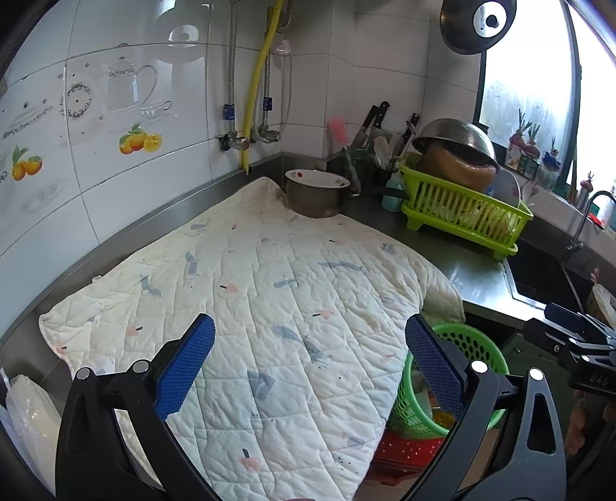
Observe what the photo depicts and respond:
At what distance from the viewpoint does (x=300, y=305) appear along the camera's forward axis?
40.1 cm

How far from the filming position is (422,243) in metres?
0.594

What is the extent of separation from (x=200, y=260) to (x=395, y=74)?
0.878 meters

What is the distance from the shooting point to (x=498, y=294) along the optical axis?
443 mm

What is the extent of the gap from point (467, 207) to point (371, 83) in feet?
1.876

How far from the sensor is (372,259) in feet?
1.675

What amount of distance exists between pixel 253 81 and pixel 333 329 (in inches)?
23.19

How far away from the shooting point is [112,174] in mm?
303

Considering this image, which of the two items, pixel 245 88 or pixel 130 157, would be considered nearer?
pixel 130 157

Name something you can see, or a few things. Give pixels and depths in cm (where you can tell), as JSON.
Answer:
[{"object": "white quilted cloth", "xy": [270, 293], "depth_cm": 41.9}, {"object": "plastic bag", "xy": [27, 416]}]

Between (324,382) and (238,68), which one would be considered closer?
(324,382)

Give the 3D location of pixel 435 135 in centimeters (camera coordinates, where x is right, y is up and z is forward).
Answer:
(32.3, 29.2, 50.0)

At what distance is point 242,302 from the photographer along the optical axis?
39.5 centimetres

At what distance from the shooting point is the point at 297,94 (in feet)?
2.109

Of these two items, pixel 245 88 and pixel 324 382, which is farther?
pixel 245 88

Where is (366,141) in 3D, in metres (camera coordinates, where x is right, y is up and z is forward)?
(0.221, 0.422, 0.846)

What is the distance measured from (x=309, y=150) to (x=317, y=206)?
0.249 m

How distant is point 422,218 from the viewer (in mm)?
601
